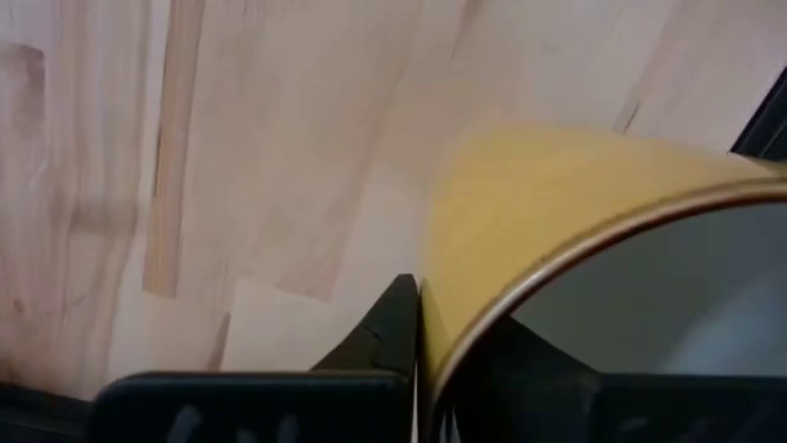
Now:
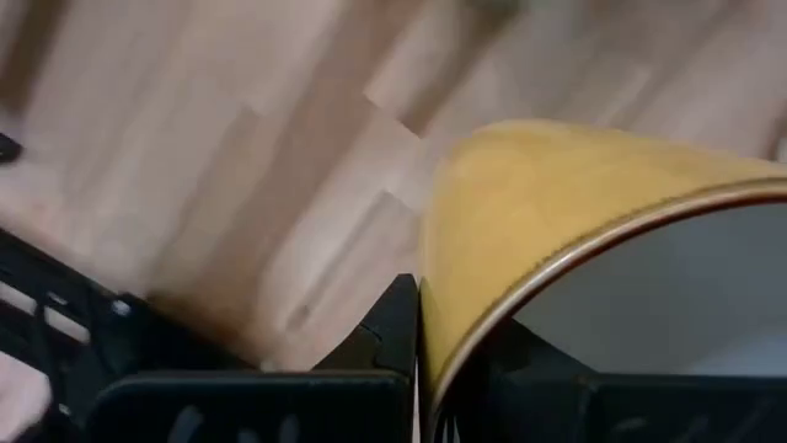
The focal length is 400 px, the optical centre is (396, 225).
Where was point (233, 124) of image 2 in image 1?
out of view
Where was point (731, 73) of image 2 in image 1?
out of view
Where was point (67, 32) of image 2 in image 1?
out of view
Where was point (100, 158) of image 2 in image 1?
out of view
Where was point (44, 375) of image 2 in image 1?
out of view
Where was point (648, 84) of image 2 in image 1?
out of view
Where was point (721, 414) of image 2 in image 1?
on the gripper
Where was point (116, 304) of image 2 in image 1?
out of view
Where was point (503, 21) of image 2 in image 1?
out of view
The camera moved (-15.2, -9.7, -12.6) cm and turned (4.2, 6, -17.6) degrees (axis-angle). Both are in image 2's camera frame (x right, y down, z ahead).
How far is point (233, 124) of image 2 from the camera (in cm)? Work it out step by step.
Match in image 1: out of view, so can't triangulate
Depth ≈ 24.8 cm
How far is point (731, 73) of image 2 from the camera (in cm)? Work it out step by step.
Match in image 1: out of view, so can't triangulate
Depth ≈ 23.4 cm
